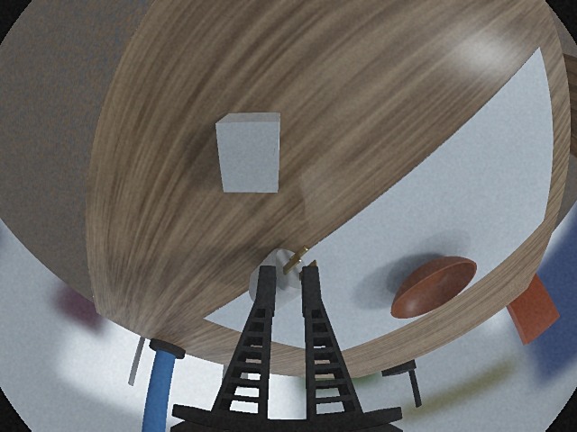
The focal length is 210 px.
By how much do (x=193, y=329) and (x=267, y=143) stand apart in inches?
12.42

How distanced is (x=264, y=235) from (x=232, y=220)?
25 millimetres

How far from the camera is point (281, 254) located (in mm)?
141

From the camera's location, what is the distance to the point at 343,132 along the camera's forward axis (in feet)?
0.331

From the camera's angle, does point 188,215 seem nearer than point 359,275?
Yes

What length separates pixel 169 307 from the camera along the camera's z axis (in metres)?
0.224

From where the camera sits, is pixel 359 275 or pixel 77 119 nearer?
pixel 359 275

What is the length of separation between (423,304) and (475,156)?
0.180 metres

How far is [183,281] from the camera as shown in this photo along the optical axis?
0.599 feet

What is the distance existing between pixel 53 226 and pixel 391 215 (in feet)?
9.806

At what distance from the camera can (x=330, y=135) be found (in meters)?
0.102

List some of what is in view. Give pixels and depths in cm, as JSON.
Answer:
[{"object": "charger", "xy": [284, 278], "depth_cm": 12.7}, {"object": "bowl", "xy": [433, 286], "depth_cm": 19.6}, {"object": "block", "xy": [249, 151], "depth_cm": 8.4}]

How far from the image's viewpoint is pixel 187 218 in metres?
0.134

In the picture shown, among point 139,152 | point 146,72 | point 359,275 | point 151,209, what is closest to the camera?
point 146,72

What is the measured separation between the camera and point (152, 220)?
0.440 feet

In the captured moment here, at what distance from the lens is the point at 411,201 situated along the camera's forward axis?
0.417 feet

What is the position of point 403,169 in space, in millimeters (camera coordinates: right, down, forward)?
(71, -29, 113)

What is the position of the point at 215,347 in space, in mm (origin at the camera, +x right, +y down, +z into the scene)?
(-142, 256, 331)
